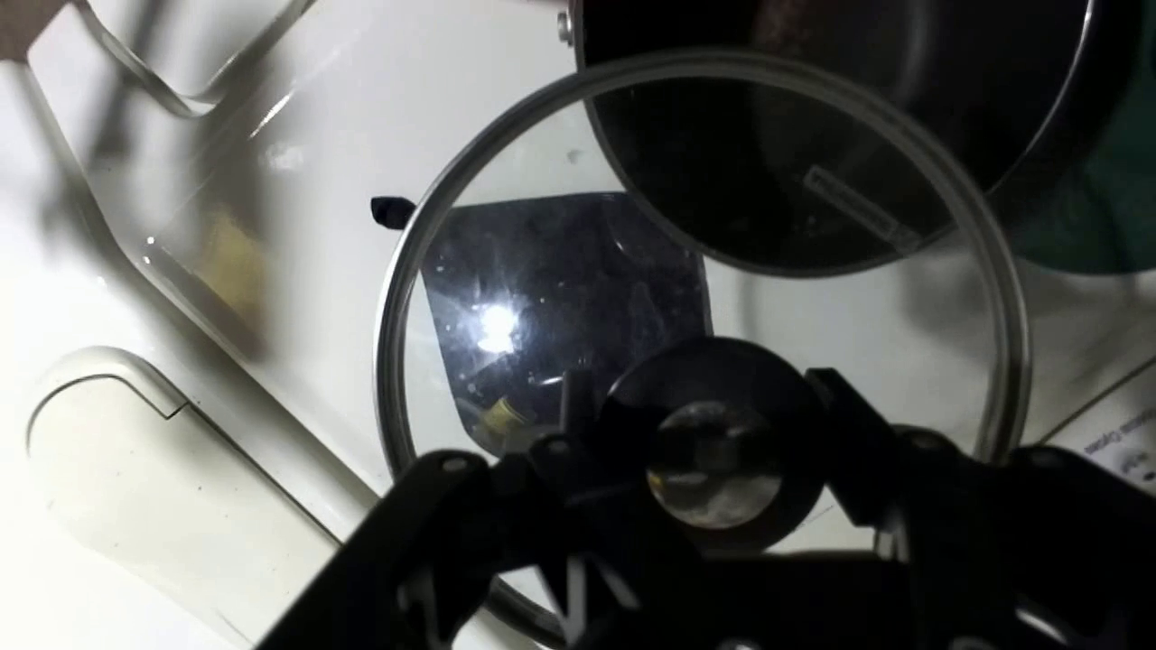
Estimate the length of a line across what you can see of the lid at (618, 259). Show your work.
Actual span ≈ 17.5 cm
Edge pixels: (393, 264), (1007, 252)
Span in the image = √((1007 − 393)² + (264 − 252)²) = 614 px
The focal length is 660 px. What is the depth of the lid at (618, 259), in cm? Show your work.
Depth = focal length × actual span / span in the image = 660 × 17.5 / 614 = 18.8 cm
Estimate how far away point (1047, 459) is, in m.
0.116
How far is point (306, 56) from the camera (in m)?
0.360
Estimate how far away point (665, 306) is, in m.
0.195
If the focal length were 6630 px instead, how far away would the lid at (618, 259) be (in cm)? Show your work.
Depth = focal length × actual span / span in the image = 6630 × 17.5 / 614 = 189.0 cm
